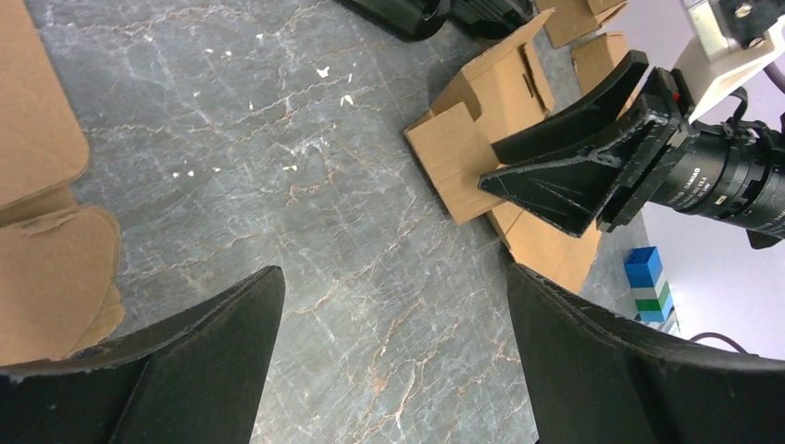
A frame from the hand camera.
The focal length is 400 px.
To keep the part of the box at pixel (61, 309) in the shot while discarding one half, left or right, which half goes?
Right

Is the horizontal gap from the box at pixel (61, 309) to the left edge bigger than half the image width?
No

